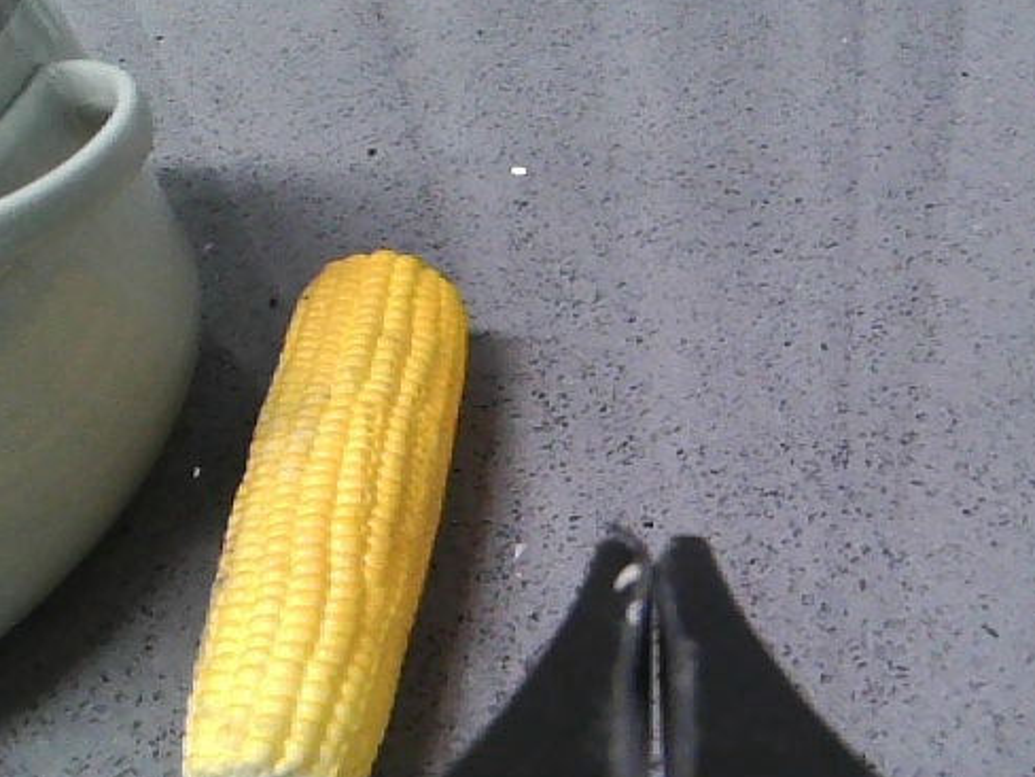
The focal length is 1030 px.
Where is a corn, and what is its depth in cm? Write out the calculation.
Position in the image: (334, 521)
Opposite edges: (229, 517), (425, 568)
Apparent size = √((425 - 229)² + (568 - 517)²) = 203 px
True size ≈ 4.6 cm
Distance = focal length × true size / apparent size = 1030 × 4.6 / 203 = 23.3 cm
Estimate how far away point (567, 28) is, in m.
0.506
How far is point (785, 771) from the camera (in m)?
0.070
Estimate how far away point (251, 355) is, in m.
0.349
